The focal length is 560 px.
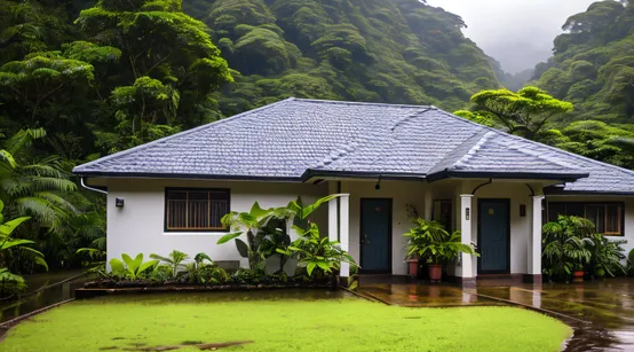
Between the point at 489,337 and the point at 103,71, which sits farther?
the point at 103,71

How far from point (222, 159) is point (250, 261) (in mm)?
2797

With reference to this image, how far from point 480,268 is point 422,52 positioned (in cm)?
3519

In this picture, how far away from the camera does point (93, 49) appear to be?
23846 millimetres

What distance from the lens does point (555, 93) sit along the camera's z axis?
3867cm

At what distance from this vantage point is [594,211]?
15.7 metres

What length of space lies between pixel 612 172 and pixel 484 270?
5.84m

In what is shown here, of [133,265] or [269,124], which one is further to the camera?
[269,124]

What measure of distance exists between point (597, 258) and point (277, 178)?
873 cm

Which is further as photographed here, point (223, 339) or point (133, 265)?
point (133, 265)

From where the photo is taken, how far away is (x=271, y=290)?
12.3 meters

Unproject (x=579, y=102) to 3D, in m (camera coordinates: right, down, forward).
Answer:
(17.42, -4.87, 35.98)

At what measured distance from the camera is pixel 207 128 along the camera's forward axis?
51.8 ft

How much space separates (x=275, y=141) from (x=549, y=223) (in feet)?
25.2

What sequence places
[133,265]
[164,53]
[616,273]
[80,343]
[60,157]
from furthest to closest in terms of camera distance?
[164,53], [60,157], [616,273], [133,265], [80,343]

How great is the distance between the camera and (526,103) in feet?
87.5

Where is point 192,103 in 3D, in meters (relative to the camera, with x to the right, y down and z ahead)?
(-5.86, -3.42, 27.02)

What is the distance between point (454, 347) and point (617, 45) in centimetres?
3909

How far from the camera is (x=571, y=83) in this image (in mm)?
38262

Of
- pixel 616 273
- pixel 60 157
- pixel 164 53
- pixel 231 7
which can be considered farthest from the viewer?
pixel 231 7

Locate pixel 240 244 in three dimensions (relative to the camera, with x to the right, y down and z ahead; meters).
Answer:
(-1.74, 1.58, 13.00)

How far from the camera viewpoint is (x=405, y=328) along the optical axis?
7788 mm

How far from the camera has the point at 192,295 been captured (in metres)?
11.8
